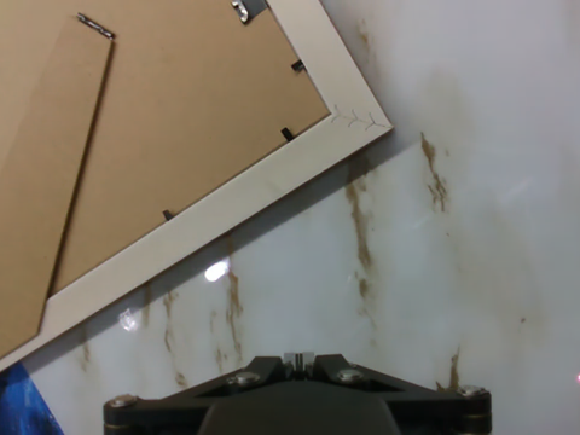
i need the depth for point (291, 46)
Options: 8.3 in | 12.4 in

12.4 in

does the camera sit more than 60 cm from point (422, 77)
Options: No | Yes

No

